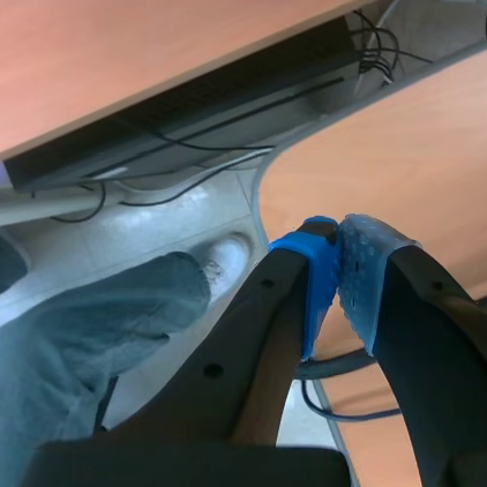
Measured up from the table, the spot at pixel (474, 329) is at 0.288 m.
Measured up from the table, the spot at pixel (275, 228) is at 0.000 m.
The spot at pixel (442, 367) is 0.284 m above the table.
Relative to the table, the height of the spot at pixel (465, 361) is 0.290 m.
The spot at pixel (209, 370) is 0.300 m above the table.
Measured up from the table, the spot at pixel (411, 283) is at 0.273 m.
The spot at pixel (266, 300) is 0.283 m above the table.
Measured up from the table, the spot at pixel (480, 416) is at 0.295 m.
